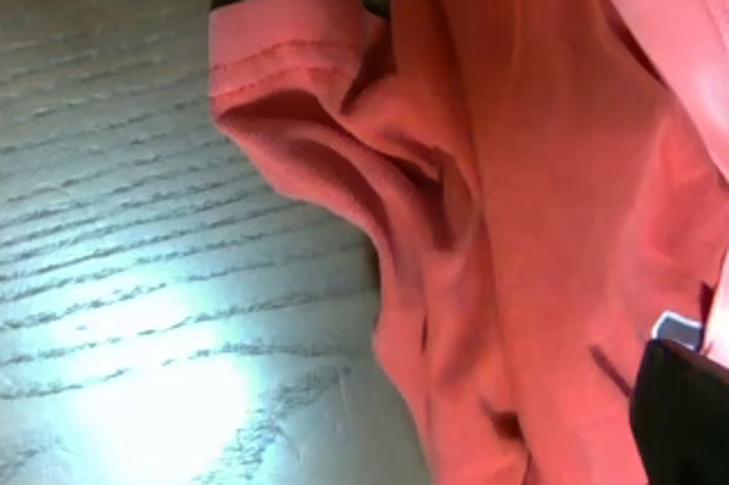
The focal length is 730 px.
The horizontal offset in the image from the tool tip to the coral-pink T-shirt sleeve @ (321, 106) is 1.1 cm right.
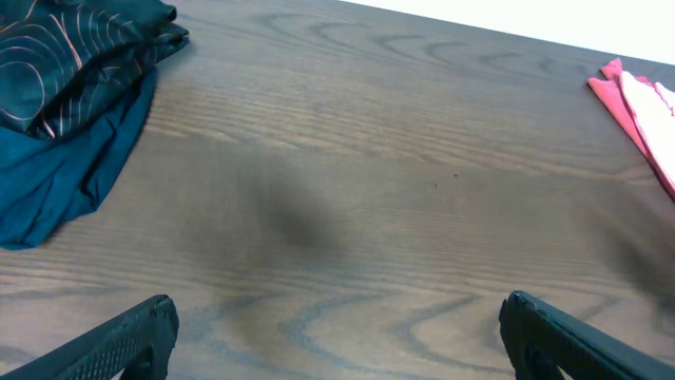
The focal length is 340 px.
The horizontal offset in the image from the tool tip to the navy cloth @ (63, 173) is 26.2 cm left.
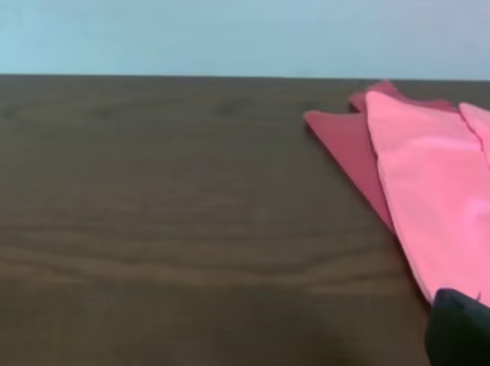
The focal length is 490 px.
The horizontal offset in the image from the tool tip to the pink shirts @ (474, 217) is 21.2 cm right.
